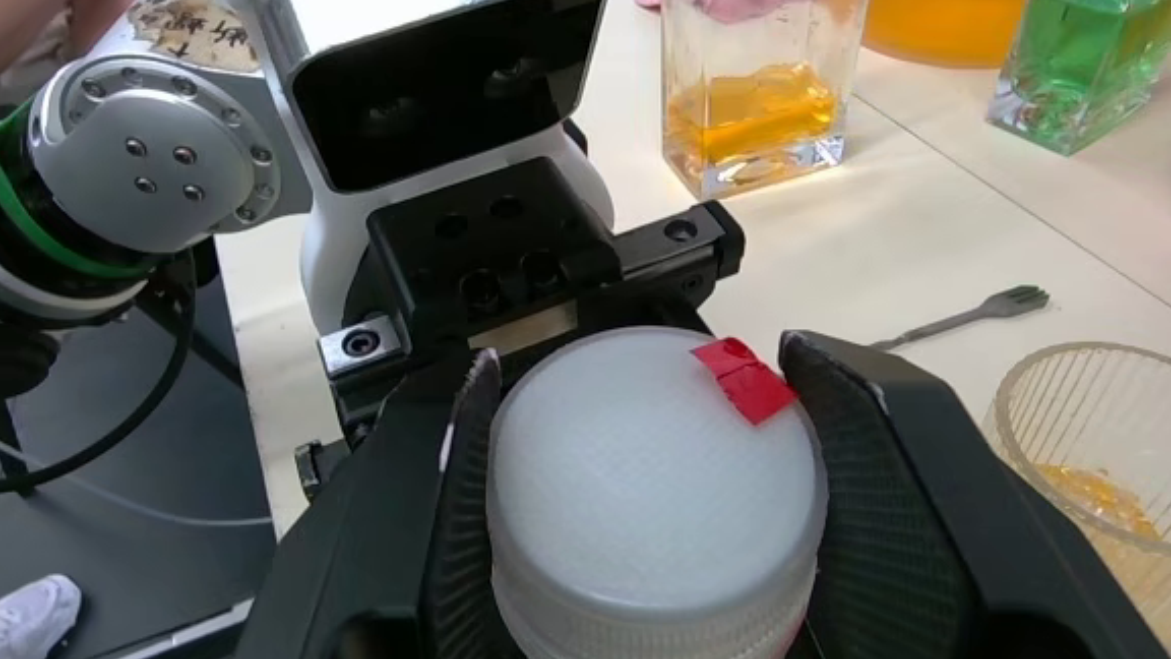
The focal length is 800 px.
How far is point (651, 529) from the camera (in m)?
0.078
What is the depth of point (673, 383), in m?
0.091
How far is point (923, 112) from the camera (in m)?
0.489
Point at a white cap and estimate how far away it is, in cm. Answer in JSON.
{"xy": [655, 474], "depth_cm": 8.2}
